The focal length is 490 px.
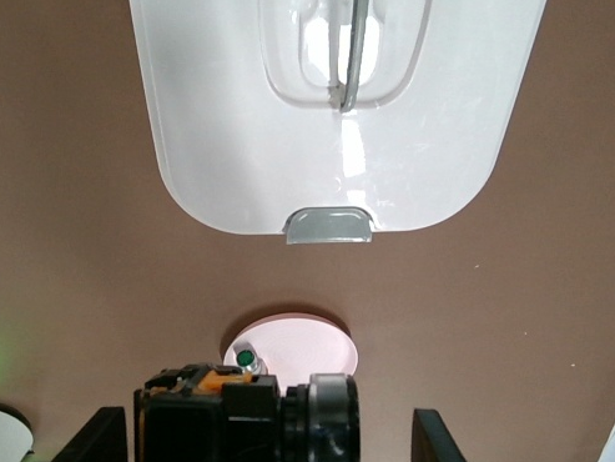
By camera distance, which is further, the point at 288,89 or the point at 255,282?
the point at 255,282

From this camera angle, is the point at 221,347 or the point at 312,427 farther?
the point at 221,347

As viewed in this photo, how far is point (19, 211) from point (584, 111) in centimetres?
59.1

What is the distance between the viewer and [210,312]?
0.607 m

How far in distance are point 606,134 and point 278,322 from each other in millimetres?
422

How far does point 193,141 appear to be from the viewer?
31.2 centimetres

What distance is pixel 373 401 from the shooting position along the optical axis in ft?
2.447

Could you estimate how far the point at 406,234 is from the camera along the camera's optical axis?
0.563 meters

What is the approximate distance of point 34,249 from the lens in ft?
1.735

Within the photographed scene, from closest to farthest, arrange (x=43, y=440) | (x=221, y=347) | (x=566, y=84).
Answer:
(x=566, y=84) → (x=221, y=347) → (x=43, y=440)

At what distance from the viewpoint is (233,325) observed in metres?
0.622

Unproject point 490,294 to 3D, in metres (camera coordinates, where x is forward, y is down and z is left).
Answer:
(0.632, 0.083, -0.240)

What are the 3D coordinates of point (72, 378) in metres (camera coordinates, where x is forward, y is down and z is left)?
(0.658, 0.206, 0.328)

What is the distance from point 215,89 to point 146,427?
216 mm

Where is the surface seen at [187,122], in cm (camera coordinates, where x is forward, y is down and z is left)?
(30.5, -6.7, 7.5)

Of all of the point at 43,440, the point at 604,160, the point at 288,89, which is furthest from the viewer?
the point at 43,440

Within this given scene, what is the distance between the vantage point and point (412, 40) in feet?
0.955

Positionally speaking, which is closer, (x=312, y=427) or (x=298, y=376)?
(x=312, y=427)

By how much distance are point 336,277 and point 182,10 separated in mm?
383

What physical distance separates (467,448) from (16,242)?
793mm

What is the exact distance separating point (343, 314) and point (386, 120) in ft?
1.185

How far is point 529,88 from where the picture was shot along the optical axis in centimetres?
47.5

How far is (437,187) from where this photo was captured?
34.8cm
